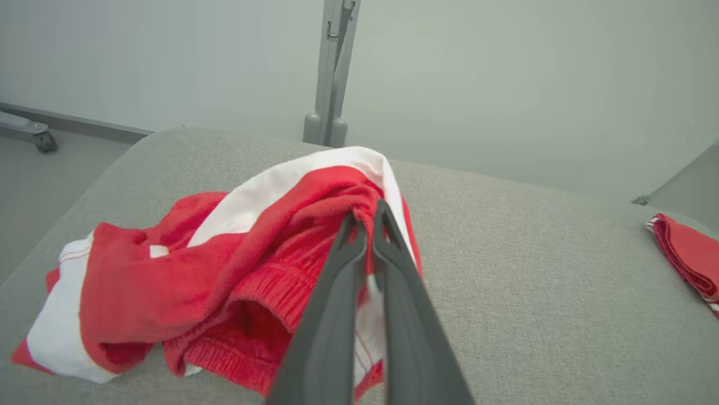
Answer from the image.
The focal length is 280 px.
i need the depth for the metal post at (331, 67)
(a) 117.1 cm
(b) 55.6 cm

b

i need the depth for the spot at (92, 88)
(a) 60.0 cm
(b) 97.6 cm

a

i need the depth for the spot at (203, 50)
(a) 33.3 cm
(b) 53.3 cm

b

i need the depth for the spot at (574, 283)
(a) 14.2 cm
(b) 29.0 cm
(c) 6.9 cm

b

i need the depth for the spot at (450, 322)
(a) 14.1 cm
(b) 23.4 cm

b

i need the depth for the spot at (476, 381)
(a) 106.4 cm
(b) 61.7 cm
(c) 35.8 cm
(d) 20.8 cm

d

